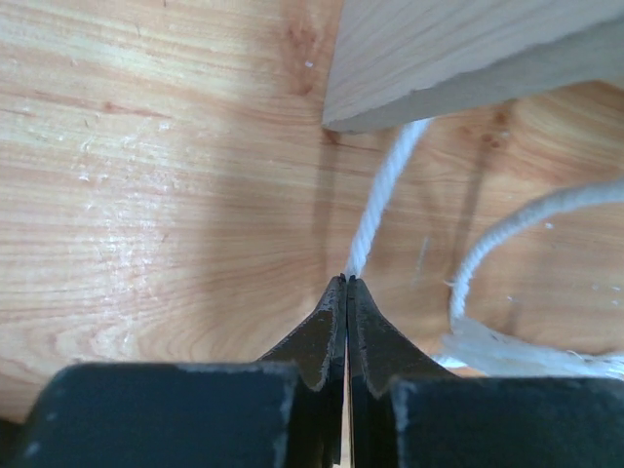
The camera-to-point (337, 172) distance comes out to 6.5 inches.
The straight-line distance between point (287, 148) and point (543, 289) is 5.6 inches.
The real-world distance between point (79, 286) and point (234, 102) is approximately 3.3 inches.
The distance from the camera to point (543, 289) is 7.8 inches.
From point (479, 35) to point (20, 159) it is 5.6 inches.
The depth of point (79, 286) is 6.0 inches.
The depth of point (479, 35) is 2.5 inches.
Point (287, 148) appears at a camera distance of 6.3 inches.
